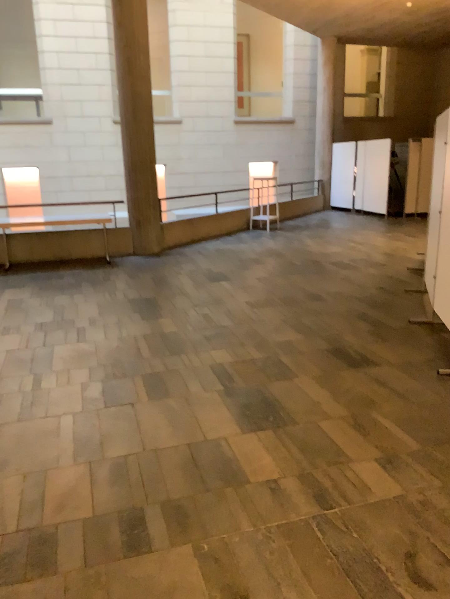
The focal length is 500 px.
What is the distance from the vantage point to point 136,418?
309 cm

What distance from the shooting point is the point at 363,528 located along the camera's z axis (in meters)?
2.12

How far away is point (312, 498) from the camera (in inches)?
91.3

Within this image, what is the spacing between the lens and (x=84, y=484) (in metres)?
2.46

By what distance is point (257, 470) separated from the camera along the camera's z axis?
2549 mm

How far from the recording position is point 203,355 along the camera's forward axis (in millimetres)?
4027

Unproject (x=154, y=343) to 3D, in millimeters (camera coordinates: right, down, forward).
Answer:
(-594, 438, 4293)

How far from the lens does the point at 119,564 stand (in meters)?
1.98

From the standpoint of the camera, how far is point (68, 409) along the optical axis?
3219 millimetres

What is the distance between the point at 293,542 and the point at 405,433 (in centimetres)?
111

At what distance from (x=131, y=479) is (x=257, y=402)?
104 centimetres

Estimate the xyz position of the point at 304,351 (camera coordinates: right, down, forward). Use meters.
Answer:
(0.65, 0.47, 4.07)

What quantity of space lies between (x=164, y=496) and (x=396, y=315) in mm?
3231

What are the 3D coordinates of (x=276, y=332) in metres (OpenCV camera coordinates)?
(0.47, 0.35, 4.49)

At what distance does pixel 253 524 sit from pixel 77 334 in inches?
113

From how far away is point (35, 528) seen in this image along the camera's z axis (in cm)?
217

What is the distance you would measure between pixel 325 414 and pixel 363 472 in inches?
23.7

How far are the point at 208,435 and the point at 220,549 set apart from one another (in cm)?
90
